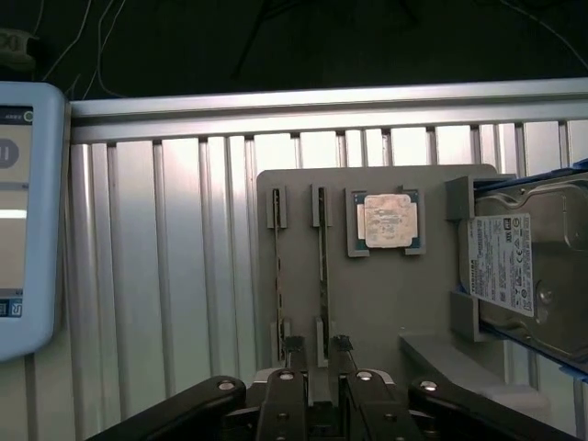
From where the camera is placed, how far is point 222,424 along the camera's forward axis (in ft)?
0.30

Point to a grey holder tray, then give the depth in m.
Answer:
[386,304], 0.306 m

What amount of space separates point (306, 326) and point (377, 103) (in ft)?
0.67

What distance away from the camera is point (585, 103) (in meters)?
0.32

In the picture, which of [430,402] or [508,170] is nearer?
[430,402]

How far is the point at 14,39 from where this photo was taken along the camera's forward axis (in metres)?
1.13

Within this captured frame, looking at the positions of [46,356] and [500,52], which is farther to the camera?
[500,52]

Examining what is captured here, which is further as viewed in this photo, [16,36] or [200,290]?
[16,36]

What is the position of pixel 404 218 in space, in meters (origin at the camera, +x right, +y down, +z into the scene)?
(0.091, -0.006, 0.294)

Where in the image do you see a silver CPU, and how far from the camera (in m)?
[386,221], 0.293 m

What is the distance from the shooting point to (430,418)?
0.308 feet

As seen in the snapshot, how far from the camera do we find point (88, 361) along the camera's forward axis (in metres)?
0.31

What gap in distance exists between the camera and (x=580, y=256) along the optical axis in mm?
177

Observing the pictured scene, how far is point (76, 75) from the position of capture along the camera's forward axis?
1.18 meters

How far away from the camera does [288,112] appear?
0.32 metres

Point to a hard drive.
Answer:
(524,266)

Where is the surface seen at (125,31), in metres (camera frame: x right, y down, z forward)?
(-0.554, -0.640, 1.184)

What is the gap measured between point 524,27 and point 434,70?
35.4cm

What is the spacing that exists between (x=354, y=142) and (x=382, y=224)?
78mm

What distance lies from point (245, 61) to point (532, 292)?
114.6cm
